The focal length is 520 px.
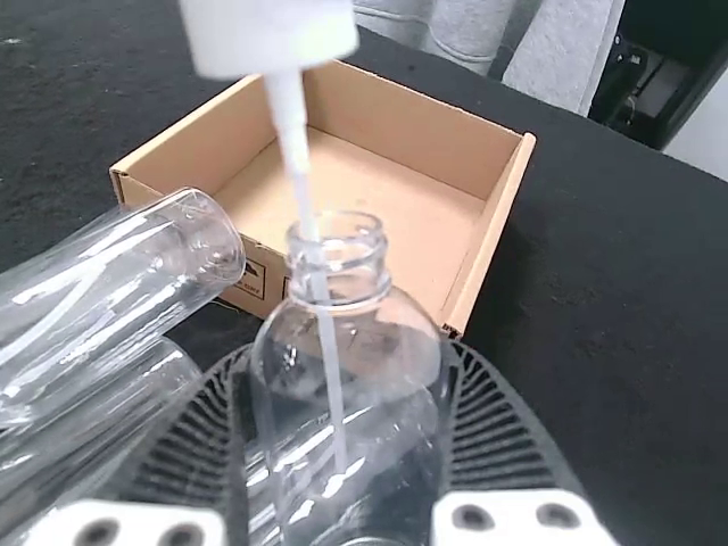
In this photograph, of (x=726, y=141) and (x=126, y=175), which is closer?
(x=126, y=175)

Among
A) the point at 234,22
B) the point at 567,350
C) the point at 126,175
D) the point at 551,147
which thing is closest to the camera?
the point at 234,22

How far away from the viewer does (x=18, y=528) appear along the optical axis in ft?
0.543

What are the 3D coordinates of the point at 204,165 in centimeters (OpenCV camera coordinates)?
(-8.2, -5.4, 27.7)

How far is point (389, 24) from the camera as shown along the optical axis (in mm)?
676

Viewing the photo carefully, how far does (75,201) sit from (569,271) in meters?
0.279

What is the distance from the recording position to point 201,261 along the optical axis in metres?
0.190

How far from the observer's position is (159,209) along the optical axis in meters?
0.186

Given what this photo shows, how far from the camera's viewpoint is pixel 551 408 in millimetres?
237

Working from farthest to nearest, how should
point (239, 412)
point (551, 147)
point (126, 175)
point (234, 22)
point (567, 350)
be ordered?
point (551, 147)
point (567, 350)
point (126, 175)
point (239, 412)
point (234, 22)

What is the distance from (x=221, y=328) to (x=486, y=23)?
0.572 m

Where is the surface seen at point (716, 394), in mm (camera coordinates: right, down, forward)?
(183, 65, 263)

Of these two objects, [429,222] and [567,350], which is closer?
[567,350]

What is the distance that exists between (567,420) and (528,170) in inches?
8.03

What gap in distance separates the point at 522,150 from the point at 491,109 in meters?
0.143

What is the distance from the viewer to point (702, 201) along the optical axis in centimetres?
39.1

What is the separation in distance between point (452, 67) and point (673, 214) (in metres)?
0.222

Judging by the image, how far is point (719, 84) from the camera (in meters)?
1.654

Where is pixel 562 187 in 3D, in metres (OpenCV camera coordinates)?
(0.146, -0.057, 0.369)

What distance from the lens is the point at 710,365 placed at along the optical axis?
27.7cm

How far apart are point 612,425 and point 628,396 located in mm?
23

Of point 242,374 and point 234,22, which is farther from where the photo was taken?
point 242,374

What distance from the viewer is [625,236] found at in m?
0.343
